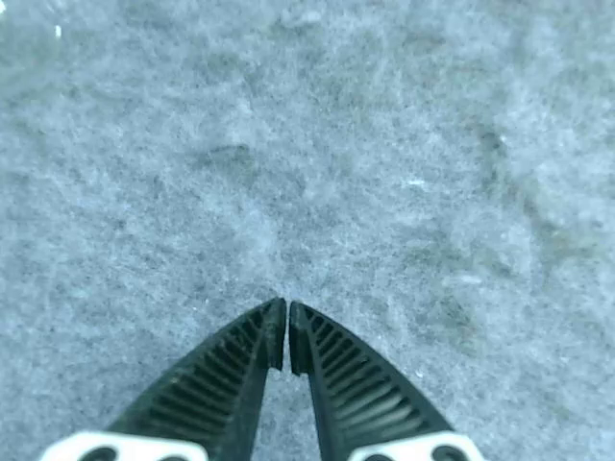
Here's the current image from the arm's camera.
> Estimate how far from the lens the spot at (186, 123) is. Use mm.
I'd say 142 millimeters.
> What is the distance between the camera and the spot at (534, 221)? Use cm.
Depth: 13.3 centimeters.
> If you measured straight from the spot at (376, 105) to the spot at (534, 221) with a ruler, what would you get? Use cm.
Somewhere around 6.1 centimeters.
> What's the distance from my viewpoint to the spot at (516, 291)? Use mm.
About 130 millimeters from the camera.
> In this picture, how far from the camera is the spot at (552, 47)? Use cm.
Its depth is about 14.1 centimeters.
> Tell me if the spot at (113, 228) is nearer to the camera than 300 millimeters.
Yes
